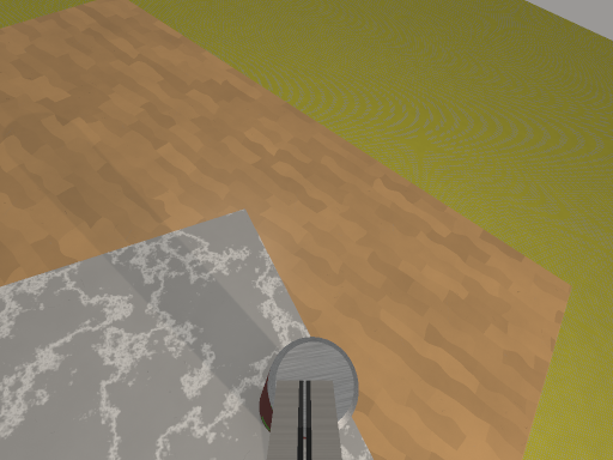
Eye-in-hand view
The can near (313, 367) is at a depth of 19.3 cm.
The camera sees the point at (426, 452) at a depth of 29.7 cm.
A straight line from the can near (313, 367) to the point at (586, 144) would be 282.9 cm long.
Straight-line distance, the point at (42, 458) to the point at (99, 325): 10.2 cm.
